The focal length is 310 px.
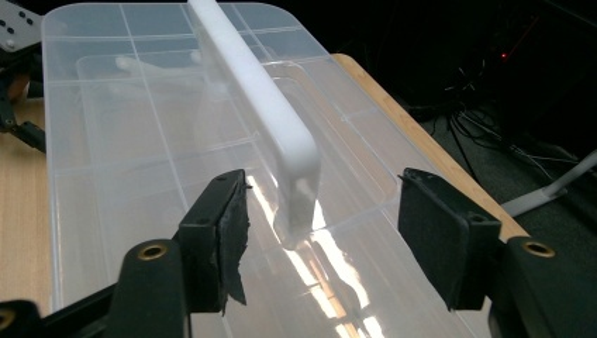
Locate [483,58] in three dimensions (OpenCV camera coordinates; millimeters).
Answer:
(981, -584, 1605)

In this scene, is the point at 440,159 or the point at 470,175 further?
the point at 470,175

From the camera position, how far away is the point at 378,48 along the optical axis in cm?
147.7

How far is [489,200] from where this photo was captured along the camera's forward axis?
0.425 m

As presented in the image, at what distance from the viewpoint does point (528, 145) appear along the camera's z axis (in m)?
1.682

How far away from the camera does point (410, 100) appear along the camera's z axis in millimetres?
1664

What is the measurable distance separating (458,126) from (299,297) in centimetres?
173.5

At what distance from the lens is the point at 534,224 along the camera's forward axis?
1.332 metres

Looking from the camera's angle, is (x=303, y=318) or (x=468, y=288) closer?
(x=468, y=288)

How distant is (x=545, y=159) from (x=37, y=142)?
2.047m

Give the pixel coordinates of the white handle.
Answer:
[256, 106]

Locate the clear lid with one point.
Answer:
(331, 259)

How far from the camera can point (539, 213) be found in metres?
1.384

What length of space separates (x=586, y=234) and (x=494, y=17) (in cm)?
103.6

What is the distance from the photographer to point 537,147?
1.685 meters

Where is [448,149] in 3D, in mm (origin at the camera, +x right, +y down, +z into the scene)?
(766, -97, 1553)

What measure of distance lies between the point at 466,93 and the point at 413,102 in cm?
35.4

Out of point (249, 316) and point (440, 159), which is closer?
point (249, 316)

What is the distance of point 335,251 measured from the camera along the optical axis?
0.313 meters
